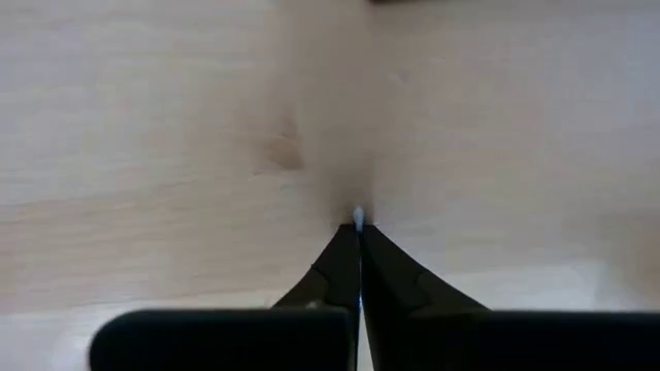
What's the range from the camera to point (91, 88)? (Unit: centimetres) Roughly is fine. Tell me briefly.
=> The z-distance from the camera to point (91, 88) is 9 cm.
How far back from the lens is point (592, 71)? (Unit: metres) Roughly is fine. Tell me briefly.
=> The camera sees point (592, 71) at a depth of 0.08 m.
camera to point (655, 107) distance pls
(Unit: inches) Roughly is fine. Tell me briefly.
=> From the viewpoint of this photo, point (655, 107) is 3 in away.
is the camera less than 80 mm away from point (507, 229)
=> No.
